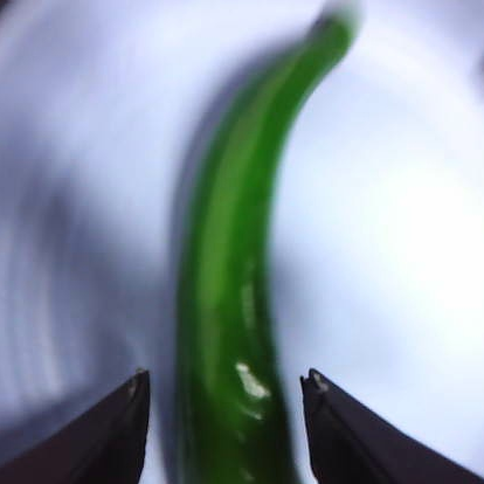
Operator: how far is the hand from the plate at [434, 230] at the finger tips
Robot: 0.106 m
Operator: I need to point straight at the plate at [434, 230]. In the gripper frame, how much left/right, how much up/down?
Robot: 0.075 m to the right, then 0.021 m up
